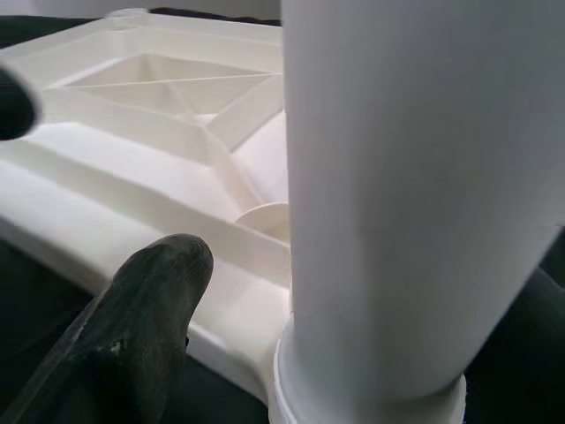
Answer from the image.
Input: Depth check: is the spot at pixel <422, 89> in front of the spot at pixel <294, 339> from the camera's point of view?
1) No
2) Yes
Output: 2
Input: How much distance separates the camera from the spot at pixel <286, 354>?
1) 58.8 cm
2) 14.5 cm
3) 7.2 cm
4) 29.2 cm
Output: 3
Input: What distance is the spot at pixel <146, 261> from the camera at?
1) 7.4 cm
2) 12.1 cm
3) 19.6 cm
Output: 1
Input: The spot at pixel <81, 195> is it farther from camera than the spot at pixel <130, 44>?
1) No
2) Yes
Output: 1
